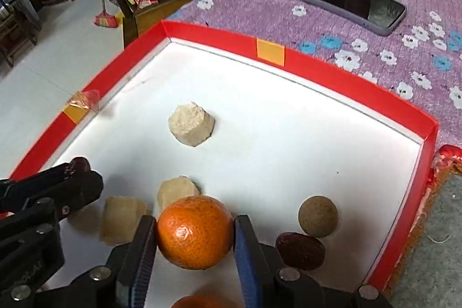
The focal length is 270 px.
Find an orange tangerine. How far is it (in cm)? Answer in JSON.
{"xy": [195, 238], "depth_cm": 10.4}
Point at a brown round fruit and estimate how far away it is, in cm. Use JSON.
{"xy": [317, 215], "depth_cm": 12.6}
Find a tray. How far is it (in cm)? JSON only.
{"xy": [363, 87], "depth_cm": 15.0}
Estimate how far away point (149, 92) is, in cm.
23.5
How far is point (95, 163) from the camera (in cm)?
21.2
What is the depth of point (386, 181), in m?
0.136
